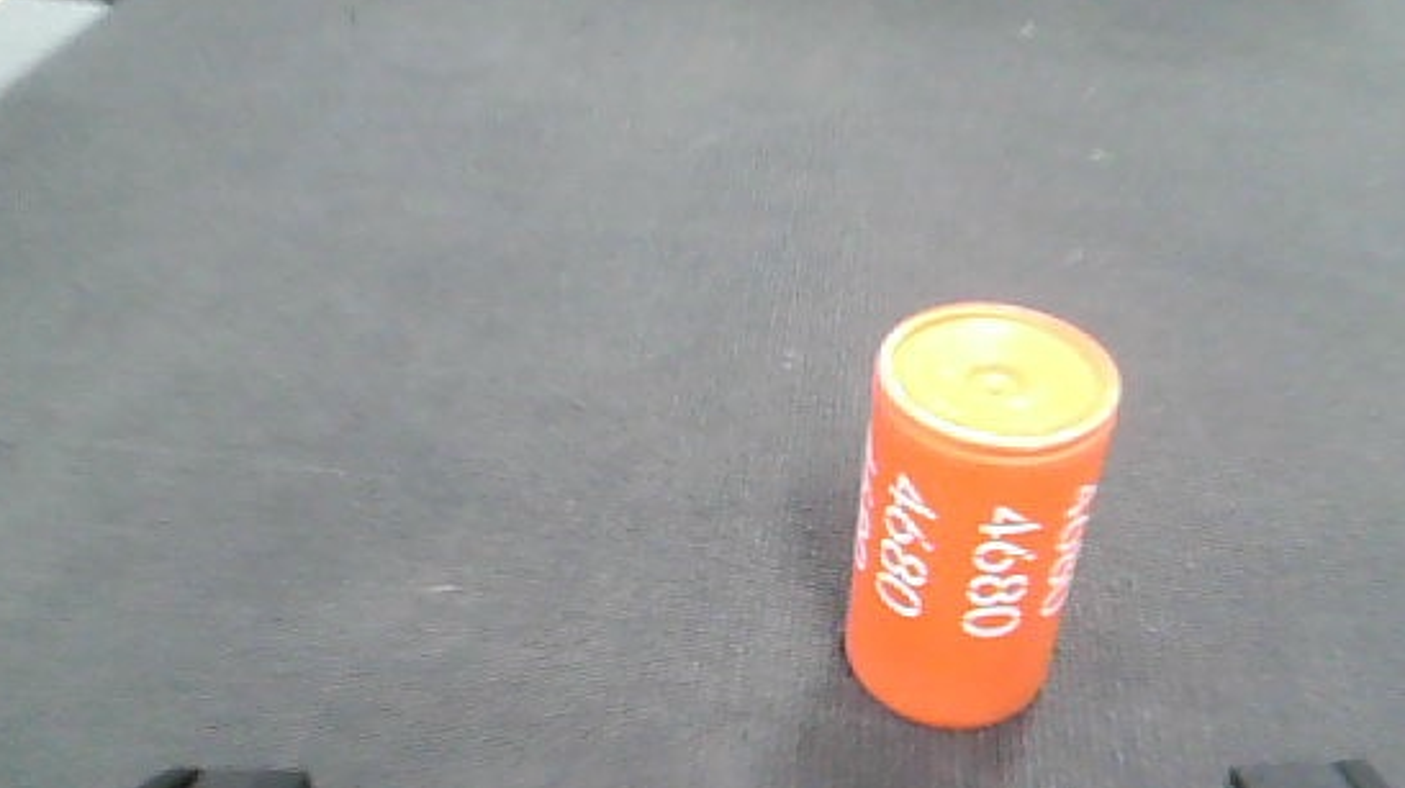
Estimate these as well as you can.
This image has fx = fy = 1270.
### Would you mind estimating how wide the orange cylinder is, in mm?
42

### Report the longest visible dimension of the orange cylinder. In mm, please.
88

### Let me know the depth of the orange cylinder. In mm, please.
219

